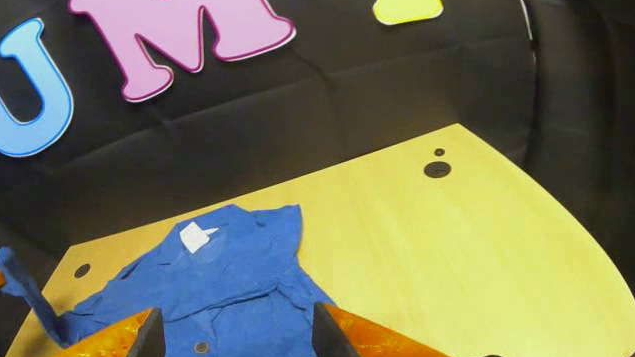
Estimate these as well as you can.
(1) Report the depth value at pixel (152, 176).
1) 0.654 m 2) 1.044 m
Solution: 1)
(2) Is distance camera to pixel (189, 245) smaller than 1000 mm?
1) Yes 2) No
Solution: 1)
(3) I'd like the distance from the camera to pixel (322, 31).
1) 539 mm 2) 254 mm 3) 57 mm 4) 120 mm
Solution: 1)
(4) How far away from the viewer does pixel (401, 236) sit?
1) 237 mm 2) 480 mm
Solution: 2)
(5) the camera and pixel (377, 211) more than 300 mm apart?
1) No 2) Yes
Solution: 2)
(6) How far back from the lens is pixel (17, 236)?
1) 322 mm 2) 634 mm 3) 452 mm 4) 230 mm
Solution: 2)
